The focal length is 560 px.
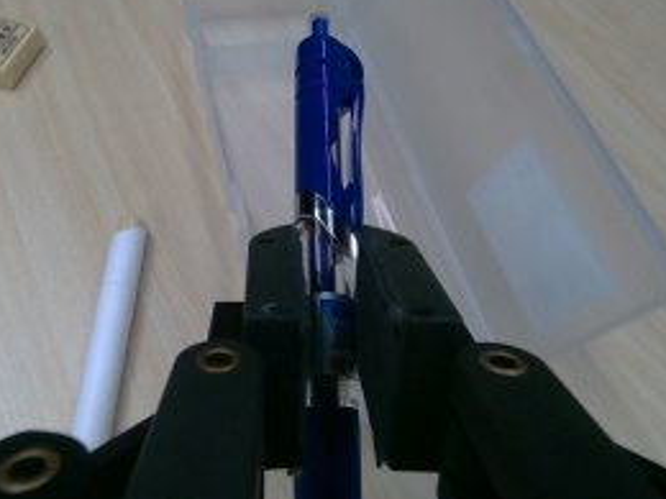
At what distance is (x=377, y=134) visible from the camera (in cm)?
26.2

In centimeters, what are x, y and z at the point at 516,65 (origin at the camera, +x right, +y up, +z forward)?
(5.7, 5.8, 18.0)

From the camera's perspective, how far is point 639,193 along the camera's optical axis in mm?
273

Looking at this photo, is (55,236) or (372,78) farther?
(372,78)

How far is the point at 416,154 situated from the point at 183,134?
0.333 ft

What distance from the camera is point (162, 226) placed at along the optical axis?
21.8 cm

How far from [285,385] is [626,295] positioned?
0.117 metres

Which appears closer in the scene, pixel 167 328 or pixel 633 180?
pixel 167 328

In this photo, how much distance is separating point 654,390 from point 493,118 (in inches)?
4.85

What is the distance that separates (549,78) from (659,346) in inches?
5.05

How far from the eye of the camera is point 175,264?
211 mm

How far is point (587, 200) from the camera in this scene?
0.532 ft

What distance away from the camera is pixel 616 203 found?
15.4 cm

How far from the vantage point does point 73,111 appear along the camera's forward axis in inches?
9.28

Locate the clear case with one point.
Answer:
(552, 241)

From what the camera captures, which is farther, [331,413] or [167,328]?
[167,328]

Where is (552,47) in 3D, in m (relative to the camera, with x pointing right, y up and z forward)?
(0.118, 0.111, 0.313)

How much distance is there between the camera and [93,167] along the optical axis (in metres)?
0.224
